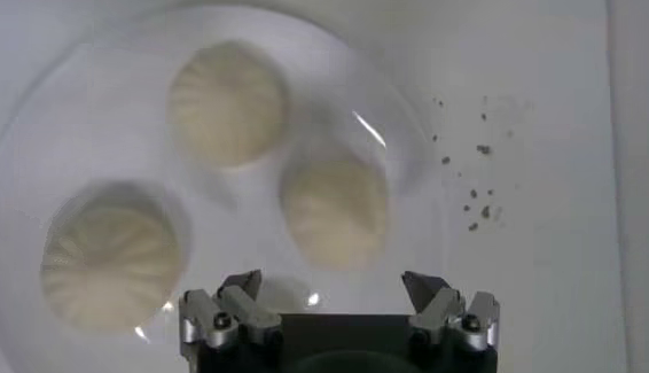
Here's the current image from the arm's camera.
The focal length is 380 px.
(1) camera to point (80, 197) distance pls
Solution: approx. 24.9 cm
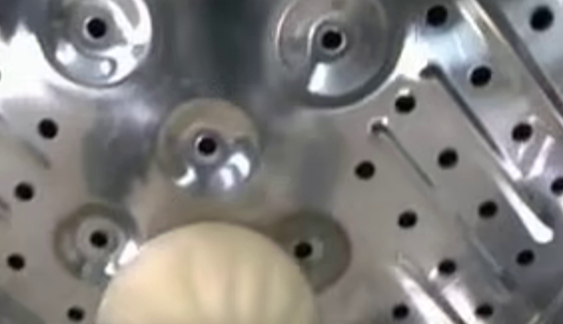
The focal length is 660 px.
(2) camera to point (344, 277) distance pls
Solution: approx. 23.6 cm
